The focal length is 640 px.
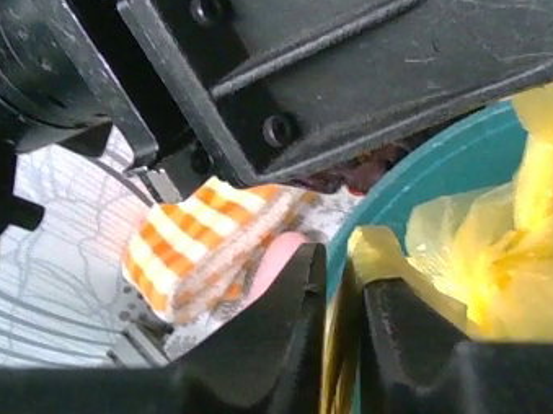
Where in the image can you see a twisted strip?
(548, 142)

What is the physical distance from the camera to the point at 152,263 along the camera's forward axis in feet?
2.343

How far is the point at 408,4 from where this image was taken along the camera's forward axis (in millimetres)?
106

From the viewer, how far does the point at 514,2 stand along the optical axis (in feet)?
0.321

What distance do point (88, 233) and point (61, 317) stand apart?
0.106m

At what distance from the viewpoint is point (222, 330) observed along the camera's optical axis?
94 millimetres

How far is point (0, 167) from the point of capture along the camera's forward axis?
18.5cm

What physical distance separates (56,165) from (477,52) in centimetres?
67.8

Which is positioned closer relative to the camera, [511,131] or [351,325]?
[351,325]

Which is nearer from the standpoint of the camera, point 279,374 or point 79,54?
point 279,374

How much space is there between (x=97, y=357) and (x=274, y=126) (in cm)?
76.5

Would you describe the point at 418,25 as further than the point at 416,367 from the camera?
Yes

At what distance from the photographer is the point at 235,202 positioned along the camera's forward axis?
704 millimetres

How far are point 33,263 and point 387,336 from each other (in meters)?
0.720

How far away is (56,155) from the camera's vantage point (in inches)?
28.44

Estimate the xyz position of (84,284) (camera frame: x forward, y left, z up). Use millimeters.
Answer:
(792, 229, -92)

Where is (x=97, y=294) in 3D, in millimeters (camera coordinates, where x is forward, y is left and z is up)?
(806, 218, -106)

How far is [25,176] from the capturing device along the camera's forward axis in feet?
2.330
